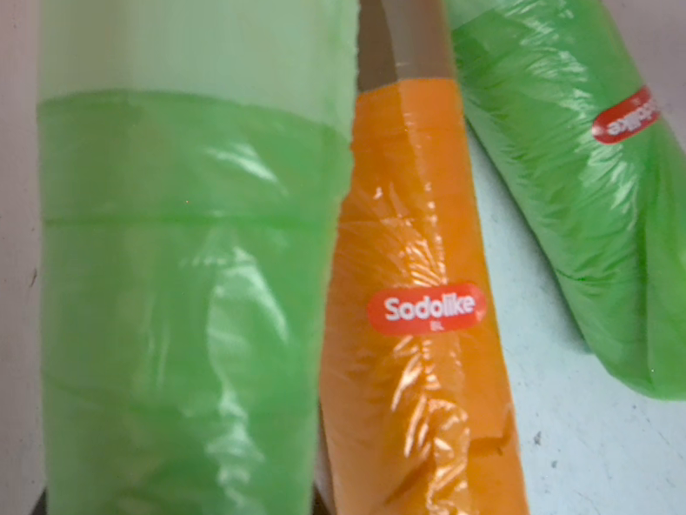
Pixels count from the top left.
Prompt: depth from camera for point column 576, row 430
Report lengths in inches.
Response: 9.0in

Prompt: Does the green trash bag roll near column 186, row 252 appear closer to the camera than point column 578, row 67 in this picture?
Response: yes

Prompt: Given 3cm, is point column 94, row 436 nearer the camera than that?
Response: no

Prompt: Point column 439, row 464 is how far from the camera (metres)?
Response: 0.151m

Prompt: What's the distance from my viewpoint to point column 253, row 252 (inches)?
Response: 2.6in

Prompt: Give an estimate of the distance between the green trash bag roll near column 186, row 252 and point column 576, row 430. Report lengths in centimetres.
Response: 19.3cm

